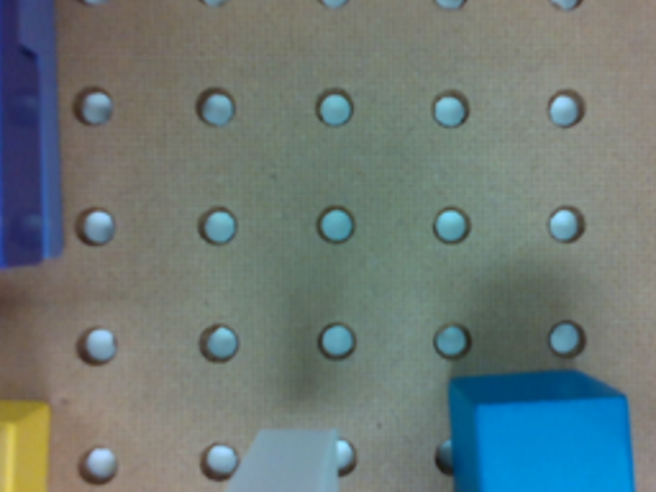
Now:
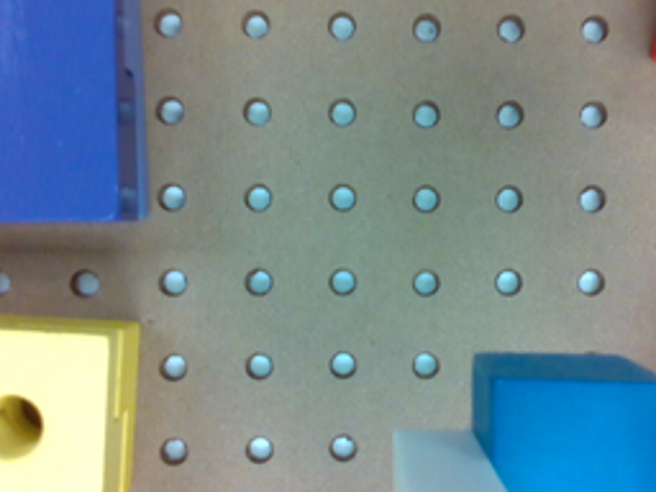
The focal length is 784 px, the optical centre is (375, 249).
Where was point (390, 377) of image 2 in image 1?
[404, 475]
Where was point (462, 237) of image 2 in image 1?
[502, 277]
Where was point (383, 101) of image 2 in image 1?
[390, 91]
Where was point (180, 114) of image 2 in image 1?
[108, 111]
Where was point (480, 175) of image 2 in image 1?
[525, 192]
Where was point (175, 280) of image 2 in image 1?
[100, 343]
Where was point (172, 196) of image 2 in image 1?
[97, 224]
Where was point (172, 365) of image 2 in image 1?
[97, 461]
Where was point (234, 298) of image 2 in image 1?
[184, 366]
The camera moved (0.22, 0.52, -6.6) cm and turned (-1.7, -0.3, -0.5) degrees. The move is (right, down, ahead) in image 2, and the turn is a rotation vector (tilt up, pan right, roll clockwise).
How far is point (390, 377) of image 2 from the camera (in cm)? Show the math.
Same point in image 1: (404, 475)
Lens distortion: small
Corrected for the turn = (404, 475) rotated by (1.7, 0.3, 0.5) degrees = (406, 450)
Parallax in y = 450 - 377 = 73 px
Pixels from centre = 450 - 249 = 201 px
Depth = (focal length * move down - pixels from centre * move ahead) / parallax = (784 * 0.52 - 201 * (-6.6)) / 73 = (407.68 - (-1326.6)) / 73 = 1734.28 / 73 = 23.8 cm
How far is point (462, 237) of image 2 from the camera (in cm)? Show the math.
Same point in image 1: (502, 277)
Lens distortion: small
Corrected for the turn = (502, 277) rotated by (1.7, 0.3, 0.5) degrees = (506, 255)
Parallax in x = 506 - 462 = 44 px
Pixels from centre = 506 - 375 = 131 px
Depth = (focal length * move right - pixels from centre * move ahead) / parallax = (784 * 0.22 - 131 * (-6.6)) / 44 = (172.48 - (-864.6)) / 44 = 1037.08 / 44 = 23.6 cm
